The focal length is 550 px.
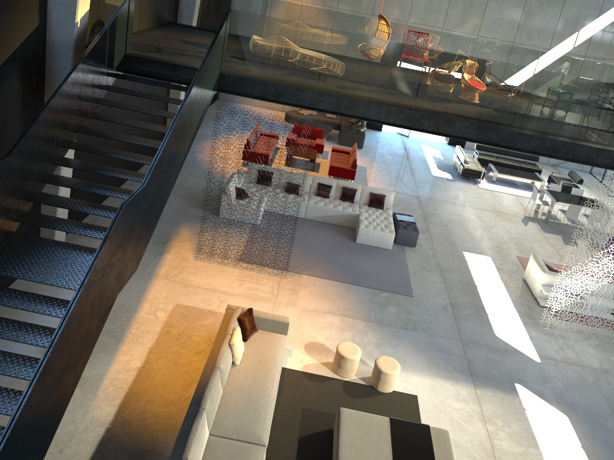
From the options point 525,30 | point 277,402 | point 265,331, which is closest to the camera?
point 277,402

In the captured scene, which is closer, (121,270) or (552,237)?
(121,270)

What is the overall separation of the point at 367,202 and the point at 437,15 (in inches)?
409

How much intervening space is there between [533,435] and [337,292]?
409 cm

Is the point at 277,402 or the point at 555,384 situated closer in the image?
the point at 277,402

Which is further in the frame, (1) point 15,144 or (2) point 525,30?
(2) point 525,30

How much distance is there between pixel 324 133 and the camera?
65.4 feet

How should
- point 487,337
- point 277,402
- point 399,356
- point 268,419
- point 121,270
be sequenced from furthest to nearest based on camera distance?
point 487,337 > point 399,356 > point 277,402 > point 268,419 > point 121,270

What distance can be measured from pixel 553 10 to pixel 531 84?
2947 mm

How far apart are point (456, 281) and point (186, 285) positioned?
5.87m

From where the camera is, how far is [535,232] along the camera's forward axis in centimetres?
1573

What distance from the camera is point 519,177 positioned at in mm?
18957

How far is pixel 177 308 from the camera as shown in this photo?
9.67 m

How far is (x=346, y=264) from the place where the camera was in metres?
12.1

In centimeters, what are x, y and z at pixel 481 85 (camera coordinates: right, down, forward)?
(458, -378, 1398)

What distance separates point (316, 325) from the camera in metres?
10.00

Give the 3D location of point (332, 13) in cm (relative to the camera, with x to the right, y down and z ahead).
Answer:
(135, -1121, 2720)

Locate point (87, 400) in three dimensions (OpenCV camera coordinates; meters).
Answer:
(-2.90, 2.22, 7.62)

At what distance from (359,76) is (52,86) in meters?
8.73

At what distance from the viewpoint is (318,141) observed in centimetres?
1799

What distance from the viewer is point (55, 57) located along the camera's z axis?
8491 millimetres

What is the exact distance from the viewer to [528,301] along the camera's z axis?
1212 centimetres

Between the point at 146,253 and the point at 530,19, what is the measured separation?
17136 mm
